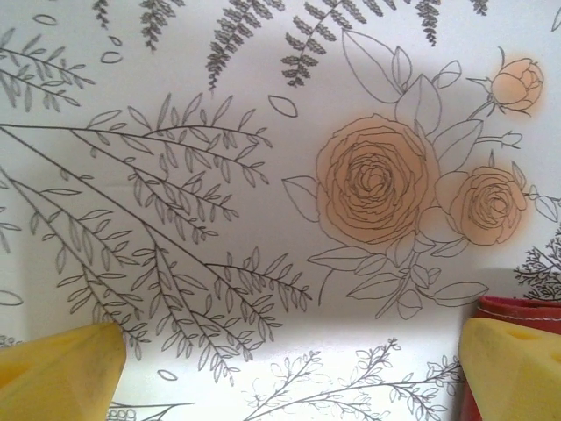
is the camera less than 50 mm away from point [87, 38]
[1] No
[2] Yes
1
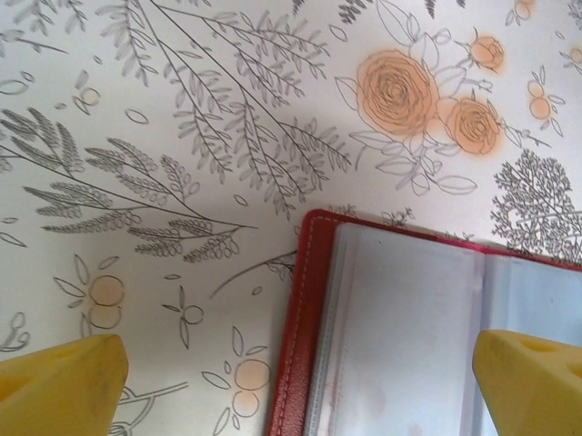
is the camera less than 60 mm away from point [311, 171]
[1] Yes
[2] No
2
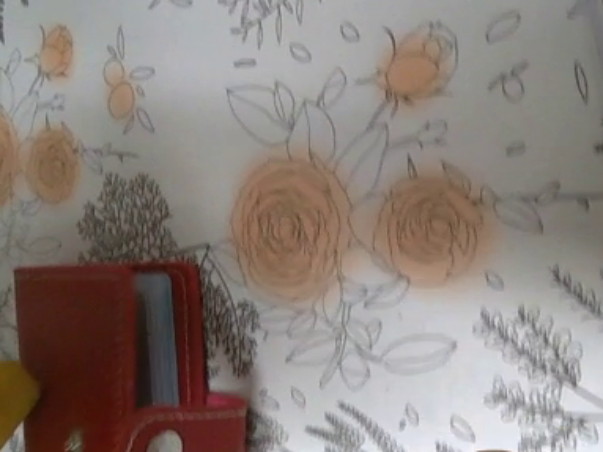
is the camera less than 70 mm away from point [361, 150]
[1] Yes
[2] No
2
